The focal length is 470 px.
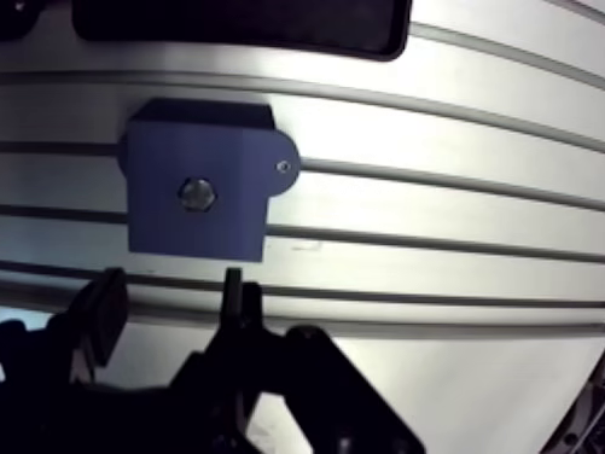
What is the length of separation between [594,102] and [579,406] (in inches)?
13.53

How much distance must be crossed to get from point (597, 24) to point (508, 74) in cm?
9.4

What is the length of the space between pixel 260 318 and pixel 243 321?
0.52 inches

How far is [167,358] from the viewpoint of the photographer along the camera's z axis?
350mm

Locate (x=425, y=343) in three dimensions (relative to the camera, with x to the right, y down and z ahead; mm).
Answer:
(103, 95, 365)

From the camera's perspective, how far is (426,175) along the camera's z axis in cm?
31.8

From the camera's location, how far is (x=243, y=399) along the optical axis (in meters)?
0.110

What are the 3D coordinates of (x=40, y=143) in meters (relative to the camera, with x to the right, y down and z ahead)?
(-0.180, -0.060, 0.280)

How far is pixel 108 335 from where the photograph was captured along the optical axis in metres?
0.143

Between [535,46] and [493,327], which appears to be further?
[493,327]

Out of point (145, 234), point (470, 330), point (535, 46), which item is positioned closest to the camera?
point (145, 234)

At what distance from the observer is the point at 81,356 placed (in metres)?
0.114

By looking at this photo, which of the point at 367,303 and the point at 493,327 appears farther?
the point at 493,327

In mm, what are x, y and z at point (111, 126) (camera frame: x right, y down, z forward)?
(-122, -66, 277)

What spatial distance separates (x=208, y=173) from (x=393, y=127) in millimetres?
134

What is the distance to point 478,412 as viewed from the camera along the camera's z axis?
1.367 ft

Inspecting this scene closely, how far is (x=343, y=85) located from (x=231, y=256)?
0.128 metres

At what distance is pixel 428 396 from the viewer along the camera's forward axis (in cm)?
39.5

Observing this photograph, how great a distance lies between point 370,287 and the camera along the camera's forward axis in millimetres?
349

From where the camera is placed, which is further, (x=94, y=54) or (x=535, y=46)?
(x=535, y=46)

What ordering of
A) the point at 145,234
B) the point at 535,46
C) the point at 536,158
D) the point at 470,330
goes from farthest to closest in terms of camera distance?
the point at 470,330 > the point at 536,158 > the point at 535,46 > the point at 145,234

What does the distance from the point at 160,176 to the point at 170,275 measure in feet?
0.409

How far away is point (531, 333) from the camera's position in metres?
0.383
